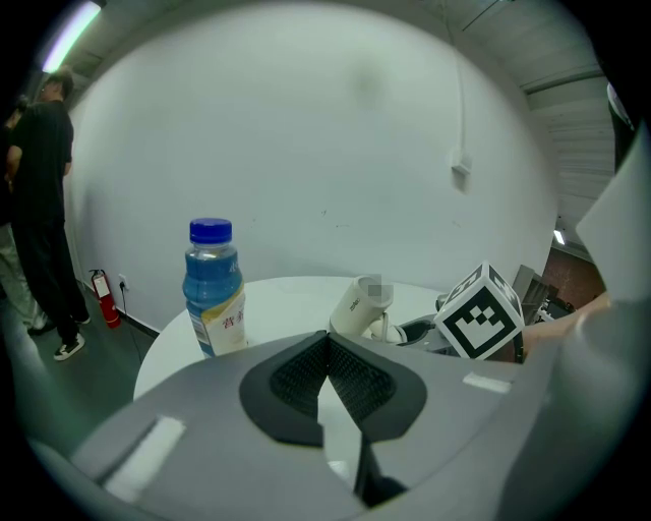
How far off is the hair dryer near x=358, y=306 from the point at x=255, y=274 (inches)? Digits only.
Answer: 18.8
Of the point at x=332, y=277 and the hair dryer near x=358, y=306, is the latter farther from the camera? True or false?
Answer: false
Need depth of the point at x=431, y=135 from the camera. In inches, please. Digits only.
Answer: 18.1
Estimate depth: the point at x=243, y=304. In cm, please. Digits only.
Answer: 16.7
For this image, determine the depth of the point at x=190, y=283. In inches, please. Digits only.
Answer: 4.8
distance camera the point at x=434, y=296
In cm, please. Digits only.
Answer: 56.3
